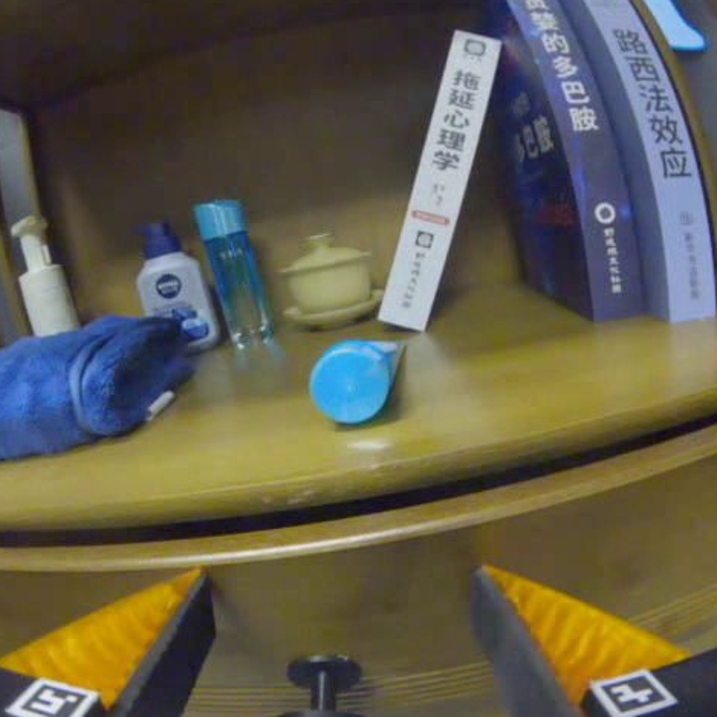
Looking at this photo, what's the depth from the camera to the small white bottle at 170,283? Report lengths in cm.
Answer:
approx. 41 centimetres
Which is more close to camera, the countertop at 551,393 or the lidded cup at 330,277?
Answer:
the countertop
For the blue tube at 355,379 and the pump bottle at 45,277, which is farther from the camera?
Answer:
the pump bottle
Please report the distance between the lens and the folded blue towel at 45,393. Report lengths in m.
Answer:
approx. 0.22 metres
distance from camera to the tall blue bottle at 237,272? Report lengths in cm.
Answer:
approx. 40 centimetres
